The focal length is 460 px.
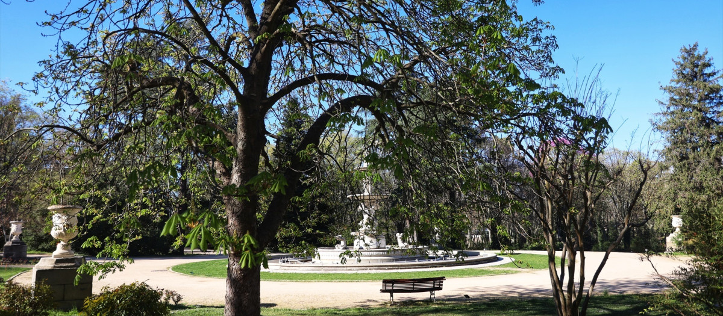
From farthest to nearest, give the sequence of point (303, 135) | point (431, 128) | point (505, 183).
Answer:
point (303, 135)
point (505, 183)
point (431, 128)

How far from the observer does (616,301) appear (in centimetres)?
1125

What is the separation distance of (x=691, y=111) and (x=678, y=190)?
6042mm

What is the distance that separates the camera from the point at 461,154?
6.77m

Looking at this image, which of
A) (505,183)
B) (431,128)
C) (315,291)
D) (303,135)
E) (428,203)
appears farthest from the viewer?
(315,291)

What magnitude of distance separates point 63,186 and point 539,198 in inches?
257

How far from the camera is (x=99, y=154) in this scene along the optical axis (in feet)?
17.9

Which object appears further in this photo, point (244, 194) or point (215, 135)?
point (215, 135)

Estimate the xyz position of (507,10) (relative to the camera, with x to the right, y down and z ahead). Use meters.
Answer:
(2.46, -2.49, 7.80)

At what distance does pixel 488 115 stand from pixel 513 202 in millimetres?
1150

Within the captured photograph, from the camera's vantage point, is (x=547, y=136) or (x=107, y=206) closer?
(x=547, y=136)

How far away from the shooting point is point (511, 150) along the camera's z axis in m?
5.84

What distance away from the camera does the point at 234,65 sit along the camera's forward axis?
6.35 meters

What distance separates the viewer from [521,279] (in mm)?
16781

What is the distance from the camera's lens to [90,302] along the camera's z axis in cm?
709

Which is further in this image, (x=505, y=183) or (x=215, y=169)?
(x=215, y=169)

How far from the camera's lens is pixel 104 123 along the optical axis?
22.0ft

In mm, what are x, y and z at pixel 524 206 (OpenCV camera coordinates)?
(2209, 653, 6258)

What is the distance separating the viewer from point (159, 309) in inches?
291

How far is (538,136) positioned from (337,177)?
4338mm

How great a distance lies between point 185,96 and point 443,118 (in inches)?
188

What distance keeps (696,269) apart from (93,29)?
9090 millimetres

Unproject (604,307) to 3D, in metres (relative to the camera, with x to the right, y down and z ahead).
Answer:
(5.40, 3.32, 10.25)
